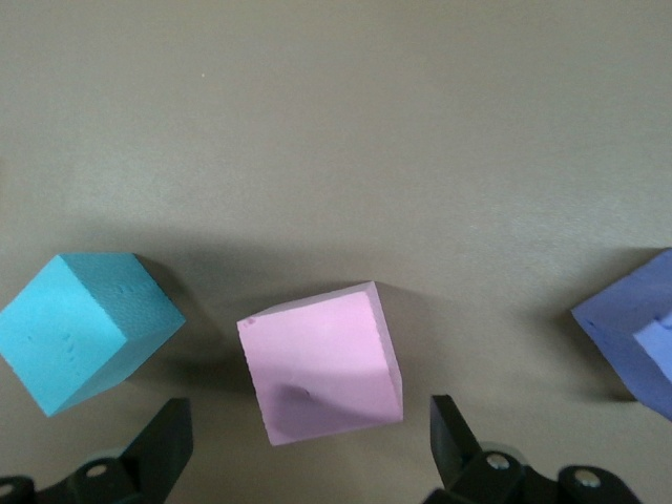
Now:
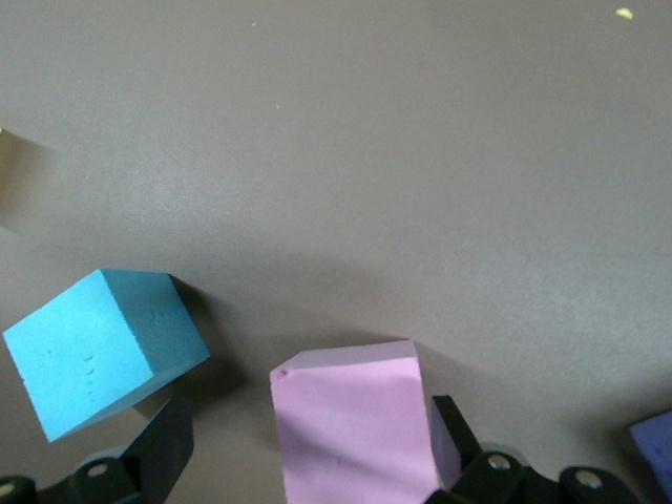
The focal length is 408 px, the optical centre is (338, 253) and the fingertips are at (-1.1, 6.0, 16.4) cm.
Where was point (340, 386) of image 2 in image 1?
[302, 326]
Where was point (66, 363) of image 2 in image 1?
[47, 345]
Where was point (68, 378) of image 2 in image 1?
[52, 358]
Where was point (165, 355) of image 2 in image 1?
[137, 322]
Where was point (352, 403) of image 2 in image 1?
[312, 339]
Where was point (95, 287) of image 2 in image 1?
[57, 272]
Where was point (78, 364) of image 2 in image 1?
[58, 344]
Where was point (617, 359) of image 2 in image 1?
[553, 252]
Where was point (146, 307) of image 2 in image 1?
[112, 283]
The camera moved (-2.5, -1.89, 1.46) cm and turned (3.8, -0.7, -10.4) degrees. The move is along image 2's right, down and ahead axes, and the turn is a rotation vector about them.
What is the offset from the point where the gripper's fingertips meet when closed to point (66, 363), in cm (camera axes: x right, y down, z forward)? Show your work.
In image 1: (47, 345)
Lens distortion: small
With the camera's turn undone = (47, 345) rotated by (-3.8, 0.7, 10.4) degrees = (36, 319)
Shift in y = 319 − 363 = -44 px
Pixels from centre = 319 − 253 = 66 px
Depth = (focal length × move down − pixels from centre × move ahead) ÷ shift = (408 × (-1.89) − 66 × 1.46) ÷ (-44) = (-771.12 − 96.36) ÷ (-44) = -867.48 ÷ (-44) = 19.7 cm
Right of the camera ≈ -13.3 cm
Down from the camera ≈ 5.4 cm
Offset = (right, down, depth) − fingertips = (-13.3, 5.4, 19.7) − (-1.1, 6.0, 16.4) = (-12.2, -0.6, 3.3) cm
Between the fingers? no
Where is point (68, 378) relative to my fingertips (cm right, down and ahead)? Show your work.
In image 1: (52, 358)
Lens distortion: small
With the camera's turn undone = (52, 358) rotated by (-3.8, 0.7, 10.4) degrees = (38, 332)
Shift in y = 332 − 378 = -46 px
Pixels from centre = 332 − 253 = 79 px
Depth = (focal length × move down − pixels from centre × move ahead) ÷ shift = (408 × (-1.89) − 79 × 1.46) ÷ (-46) = (-771.12 − 115.34) ÷ (-46) = -886.46 ÷ (-46) = 19.3 cm
Right of the camera ≈ -12.9 cm
Down from the camera ≈ 6.0 cm
Offset = (right, down, depth) − fingertips = (-12.9, 6.0, 19.3) − (-1.1, 6.0, 16.4) = (-11.8, 0.0, 2.9) cm
Between the fingers? no
